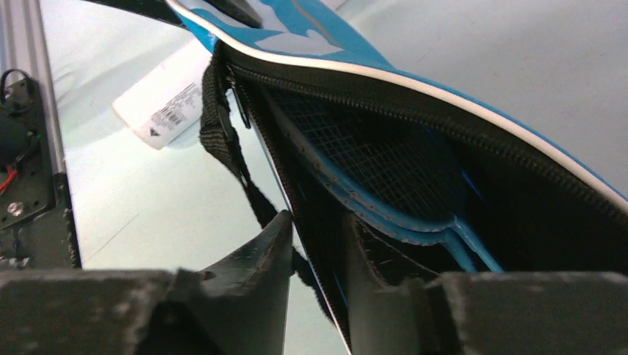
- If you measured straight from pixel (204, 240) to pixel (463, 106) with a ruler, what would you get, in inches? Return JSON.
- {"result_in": 11.3}
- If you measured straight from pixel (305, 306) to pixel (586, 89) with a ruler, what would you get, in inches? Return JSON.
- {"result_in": 13.3}
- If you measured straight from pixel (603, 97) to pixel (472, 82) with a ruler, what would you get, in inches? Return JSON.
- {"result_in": 4.6}
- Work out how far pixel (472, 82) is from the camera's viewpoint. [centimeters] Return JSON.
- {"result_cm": 32.5}
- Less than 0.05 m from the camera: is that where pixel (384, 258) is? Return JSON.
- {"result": false}
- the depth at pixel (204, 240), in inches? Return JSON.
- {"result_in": 12.5}
